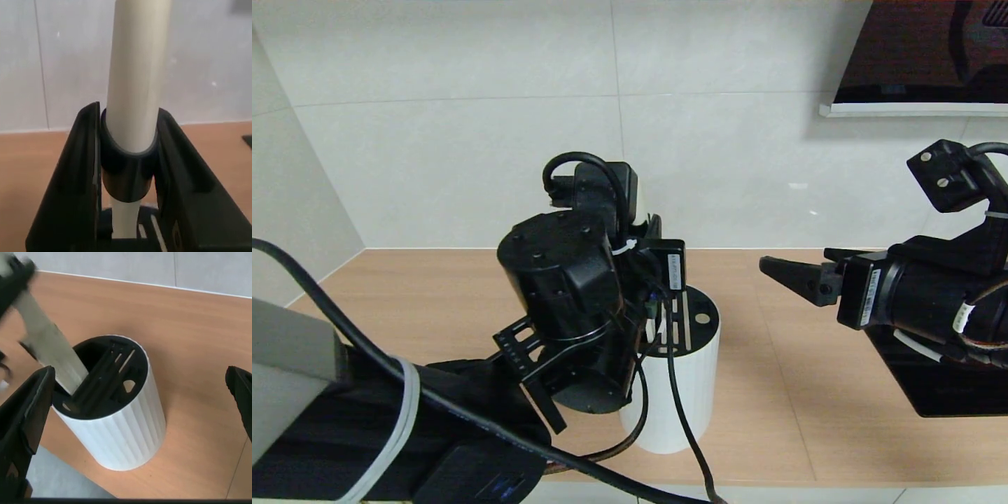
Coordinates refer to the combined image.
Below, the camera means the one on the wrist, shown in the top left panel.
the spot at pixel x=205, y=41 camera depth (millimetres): 689
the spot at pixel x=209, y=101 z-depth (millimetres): 806
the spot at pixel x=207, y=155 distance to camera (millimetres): 707
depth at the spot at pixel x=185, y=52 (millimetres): 694
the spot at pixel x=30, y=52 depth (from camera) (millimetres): 605
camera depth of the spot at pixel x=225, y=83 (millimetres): 782
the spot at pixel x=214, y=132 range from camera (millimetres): 806
